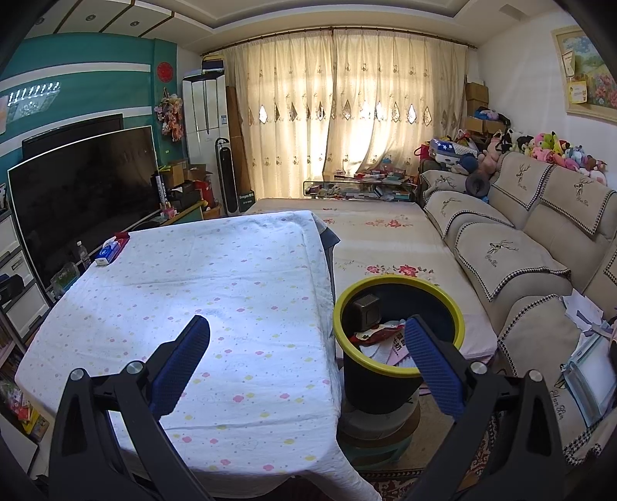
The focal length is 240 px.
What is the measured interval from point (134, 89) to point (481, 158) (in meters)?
3.50

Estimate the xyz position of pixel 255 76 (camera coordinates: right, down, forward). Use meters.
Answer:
(-0.627, -2.183, 2.307)

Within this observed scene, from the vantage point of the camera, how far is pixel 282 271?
1.374ft

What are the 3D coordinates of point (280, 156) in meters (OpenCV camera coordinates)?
(-0.322, -1.196, 2.779)

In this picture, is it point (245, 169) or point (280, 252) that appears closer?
point (280, 252)

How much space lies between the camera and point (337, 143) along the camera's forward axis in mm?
2621

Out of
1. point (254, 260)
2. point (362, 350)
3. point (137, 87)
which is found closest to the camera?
point (362, 350)

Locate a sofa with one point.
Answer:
(521, 247)

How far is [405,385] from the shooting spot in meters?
0.33

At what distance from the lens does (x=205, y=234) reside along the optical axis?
56.3cm

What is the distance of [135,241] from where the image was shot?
0.56 meters

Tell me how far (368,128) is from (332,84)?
2.262 ft

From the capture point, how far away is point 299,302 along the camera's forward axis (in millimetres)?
350

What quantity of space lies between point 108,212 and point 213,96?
5.630 feet

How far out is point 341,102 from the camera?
2.36 m

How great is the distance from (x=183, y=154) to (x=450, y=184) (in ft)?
9.34

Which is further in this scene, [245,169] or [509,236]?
[245,169]

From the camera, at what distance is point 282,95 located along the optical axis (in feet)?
7.89
